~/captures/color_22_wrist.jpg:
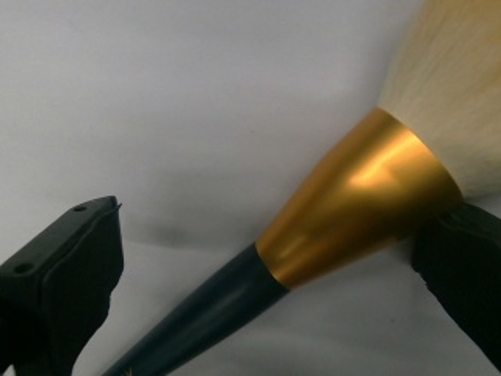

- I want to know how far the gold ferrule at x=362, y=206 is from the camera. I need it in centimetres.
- around 8.2cm
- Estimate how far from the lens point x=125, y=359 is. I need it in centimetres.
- around 9.5cm
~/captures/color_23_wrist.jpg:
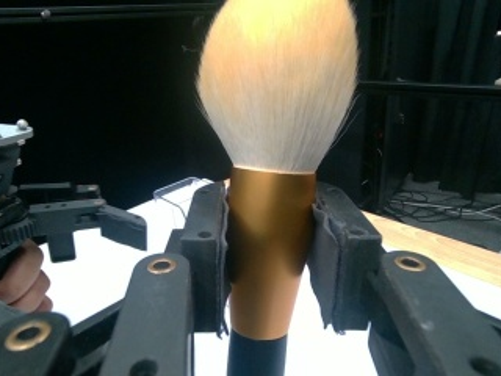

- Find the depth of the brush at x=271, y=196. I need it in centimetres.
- around 8.3cm
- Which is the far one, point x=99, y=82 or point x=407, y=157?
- point x=407, y=157
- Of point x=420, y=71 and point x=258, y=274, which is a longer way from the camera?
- point x=420, y=71
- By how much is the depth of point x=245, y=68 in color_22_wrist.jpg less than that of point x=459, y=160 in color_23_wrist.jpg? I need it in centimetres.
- 183.5cm
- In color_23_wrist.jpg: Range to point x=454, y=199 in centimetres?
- around 193.6cm
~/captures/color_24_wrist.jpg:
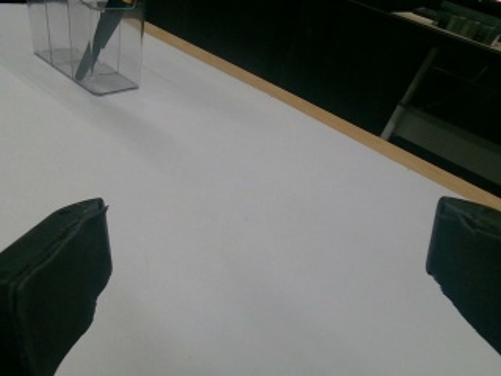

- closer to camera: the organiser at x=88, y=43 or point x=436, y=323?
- point x=436, y=323
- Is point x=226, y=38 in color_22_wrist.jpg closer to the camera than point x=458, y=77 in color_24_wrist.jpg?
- yes
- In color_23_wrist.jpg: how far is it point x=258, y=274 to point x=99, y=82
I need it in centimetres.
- around 99.0cm
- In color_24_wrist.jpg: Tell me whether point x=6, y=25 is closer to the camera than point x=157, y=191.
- no
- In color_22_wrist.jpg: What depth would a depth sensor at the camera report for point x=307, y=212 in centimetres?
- around 8.6cm
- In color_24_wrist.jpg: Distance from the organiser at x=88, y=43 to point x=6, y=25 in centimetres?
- around 20.7cm
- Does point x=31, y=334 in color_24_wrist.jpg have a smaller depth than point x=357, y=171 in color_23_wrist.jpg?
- yes
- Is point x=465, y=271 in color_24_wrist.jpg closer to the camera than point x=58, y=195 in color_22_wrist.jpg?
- yes
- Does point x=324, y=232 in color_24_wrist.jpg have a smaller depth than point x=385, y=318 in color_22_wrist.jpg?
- no
